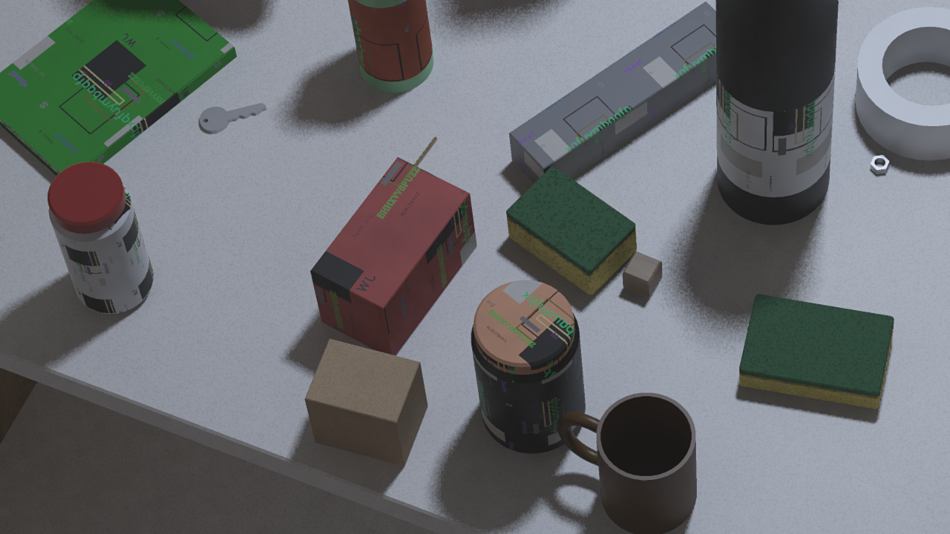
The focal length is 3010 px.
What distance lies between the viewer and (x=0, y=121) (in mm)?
2441

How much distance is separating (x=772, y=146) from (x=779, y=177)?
43 mm

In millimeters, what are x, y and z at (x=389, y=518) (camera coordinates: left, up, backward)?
(87, -255, -3048)

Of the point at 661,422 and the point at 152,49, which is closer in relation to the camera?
the point at 661,422

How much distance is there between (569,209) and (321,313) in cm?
20.7

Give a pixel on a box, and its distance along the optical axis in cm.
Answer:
[394,257], 225.7 cm

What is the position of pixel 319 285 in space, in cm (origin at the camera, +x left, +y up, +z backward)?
(11.7, -1.4, -226.9)

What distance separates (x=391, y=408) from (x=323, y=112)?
0.328 metres

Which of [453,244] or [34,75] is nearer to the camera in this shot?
[453,244]

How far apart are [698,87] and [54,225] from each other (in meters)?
0.528

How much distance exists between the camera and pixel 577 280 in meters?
2.312

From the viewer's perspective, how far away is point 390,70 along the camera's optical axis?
240.5 centimetres

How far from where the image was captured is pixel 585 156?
2.363 metres

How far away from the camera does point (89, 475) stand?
3099mm

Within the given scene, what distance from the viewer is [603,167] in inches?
93.64

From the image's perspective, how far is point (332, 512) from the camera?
305.6 cm

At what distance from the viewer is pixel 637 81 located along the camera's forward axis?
7.777ft

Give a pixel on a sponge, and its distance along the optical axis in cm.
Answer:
(571, 230), 230.5 cm
